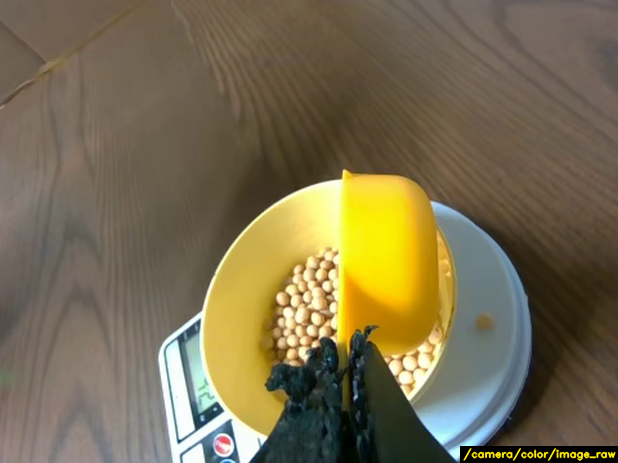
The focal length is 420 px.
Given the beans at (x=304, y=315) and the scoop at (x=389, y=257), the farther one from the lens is the beans.
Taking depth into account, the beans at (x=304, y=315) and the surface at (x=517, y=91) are 22.6 cm apart.
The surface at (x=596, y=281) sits 20.8 cm from the camera.
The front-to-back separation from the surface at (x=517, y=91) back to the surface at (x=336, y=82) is 9.9 cm.
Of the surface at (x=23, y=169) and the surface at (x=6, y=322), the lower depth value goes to the surface at (x=6, y=322).
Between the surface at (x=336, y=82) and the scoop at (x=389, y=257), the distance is 30.4 cm.
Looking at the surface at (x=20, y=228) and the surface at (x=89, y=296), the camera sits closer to the surface at (x=89, y=296).
